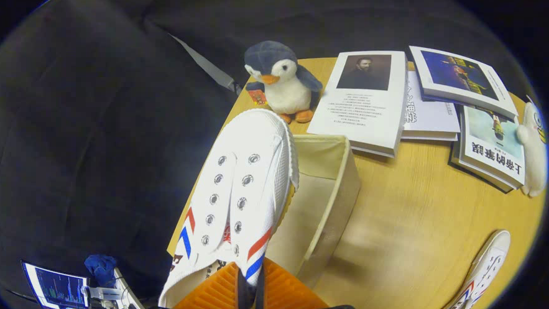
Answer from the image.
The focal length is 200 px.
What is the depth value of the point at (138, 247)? About 80.1cm.
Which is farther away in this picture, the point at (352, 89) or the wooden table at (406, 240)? The point at (352, 89).
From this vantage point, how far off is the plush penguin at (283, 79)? About 38.5cm.
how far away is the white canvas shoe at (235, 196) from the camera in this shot About 13.0cm.
